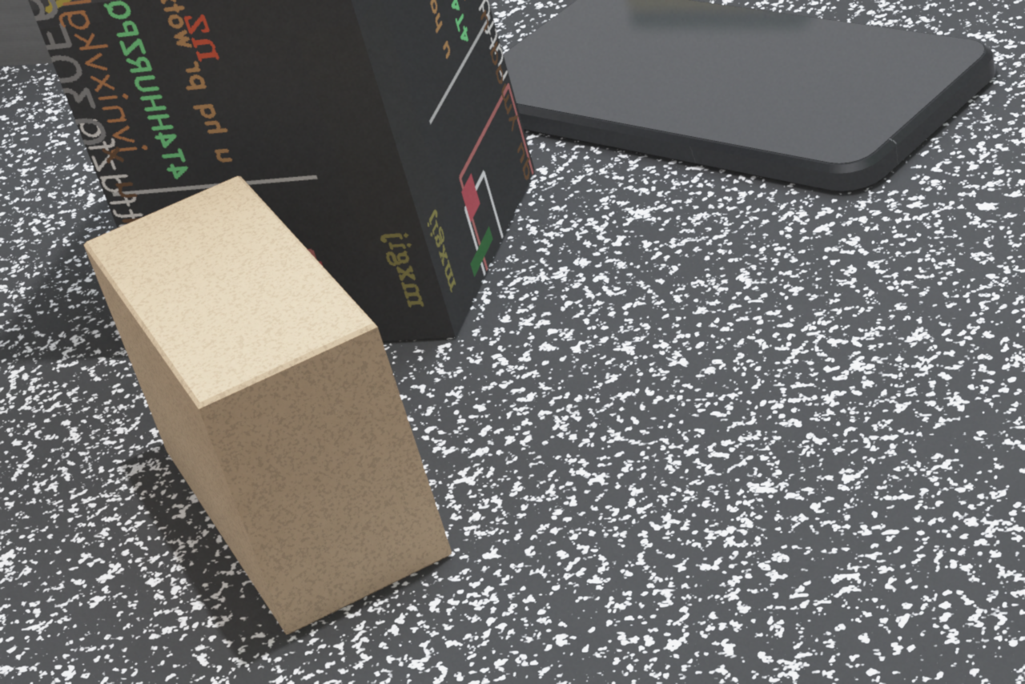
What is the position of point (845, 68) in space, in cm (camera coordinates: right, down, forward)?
(8.7, -7.2, 60.5)

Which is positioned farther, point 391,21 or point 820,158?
point 820,158

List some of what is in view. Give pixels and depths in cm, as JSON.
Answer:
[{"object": "phone", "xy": [743, 87], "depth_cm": 61.0}]

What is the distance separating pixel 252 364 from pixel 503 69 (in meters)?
0.170

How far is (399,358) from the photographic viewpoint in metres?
0.555

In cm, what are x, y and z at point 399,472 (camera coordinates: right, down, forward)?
(-2.3, 2.6, 47.0)

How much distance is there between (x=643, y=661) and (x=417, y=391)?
0.395 feet

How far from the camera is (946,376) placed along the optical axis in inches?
19.49

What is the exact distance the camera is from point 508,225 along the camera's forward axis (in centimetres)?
59.4

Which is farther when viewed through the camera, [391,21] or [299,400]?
[391,21]

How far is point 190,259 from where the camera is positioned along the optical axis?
49.4 cm

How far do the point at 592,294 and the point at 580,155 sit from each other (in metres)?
0.071

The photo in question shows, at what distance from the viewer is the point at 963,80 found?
586 millimetres

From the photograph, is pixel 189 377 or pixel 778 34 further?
pixel 778 34

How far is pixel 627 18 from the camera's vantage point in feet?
2.175

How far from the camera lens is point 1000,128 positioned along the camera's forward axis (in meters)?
0.576

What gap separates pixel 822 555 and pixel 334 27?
0.529 feet

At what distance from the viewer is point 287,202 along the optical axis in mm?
545
